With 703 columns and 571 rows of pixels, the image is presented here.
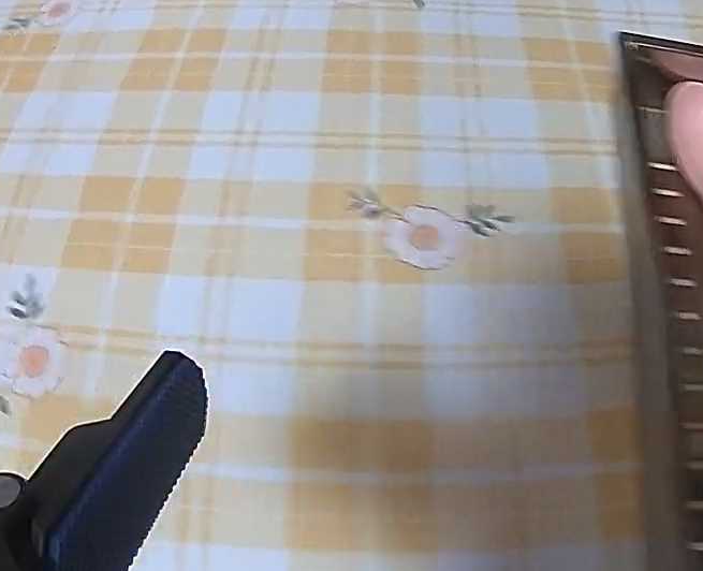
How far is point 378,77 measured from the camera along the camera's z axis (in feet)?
1.02

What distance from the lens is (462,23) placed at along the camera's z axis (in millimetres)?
332

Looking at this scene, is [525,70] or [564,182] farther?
[525,70]

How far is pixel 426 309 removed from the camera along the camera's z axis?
0.25 m

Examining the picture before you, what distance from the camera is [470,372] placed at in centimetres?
23.6

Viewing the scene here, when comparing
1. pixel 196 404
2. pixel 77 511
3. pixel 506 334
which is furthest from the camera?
pixel 506 334

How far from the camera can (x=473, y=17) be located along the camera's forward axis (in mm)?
334

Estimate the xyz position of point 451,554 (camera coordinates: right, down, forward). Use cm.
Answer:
(2.9, 9.0, 20.5)

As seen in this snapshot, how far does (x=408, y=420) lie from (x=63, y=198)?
0.585ft

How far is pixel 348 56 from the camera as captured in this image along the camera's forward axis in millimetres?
319

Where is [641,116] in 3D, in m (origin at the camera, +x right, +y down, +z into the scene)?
(0.117, -0.067, 0.243)

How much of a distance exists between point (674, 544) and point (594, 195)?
0.525ft

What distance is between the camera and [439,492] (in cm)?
21.6

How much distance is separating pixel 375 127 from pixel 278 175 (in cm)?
5.1

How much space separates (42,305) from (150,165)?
0.264 feet

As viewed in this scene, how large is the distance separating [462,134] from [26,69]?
0.793 ft

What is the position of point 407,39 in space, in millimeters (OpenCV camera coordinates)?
(27, -127, 326)

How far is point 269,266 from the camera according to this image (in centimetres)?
26.0

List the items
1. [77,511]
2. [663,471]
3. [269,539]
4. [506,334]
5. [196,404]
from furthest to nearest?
[506,334] > [269,539] > [663,471] > [196,404] > [77,511]

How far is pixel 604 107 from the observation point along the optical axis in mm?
298

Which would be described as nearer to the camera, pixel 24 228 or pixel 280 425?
pixel 280 425

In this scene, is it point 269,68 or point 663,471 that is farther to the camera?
point 269,68

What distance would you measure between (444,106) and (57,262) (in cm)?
19.0
